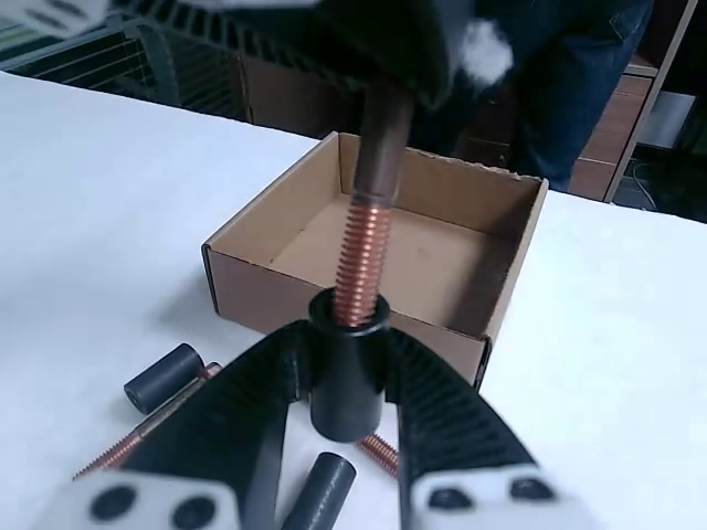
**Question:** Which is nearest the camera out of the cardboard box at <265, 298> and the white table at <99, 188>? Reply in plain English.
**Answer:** The cardboard box is the nearer one.

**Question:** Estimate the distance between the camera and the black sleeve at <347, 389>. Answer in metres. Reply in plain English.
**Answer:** 0.128 meters, roughly.

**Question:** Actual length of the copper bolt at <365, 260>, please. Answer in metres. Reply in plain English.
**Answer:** Around 0.056 meters, longest side.

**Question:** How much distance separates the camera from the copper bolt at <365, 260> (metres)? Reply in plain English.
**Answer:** 0.117 meters.

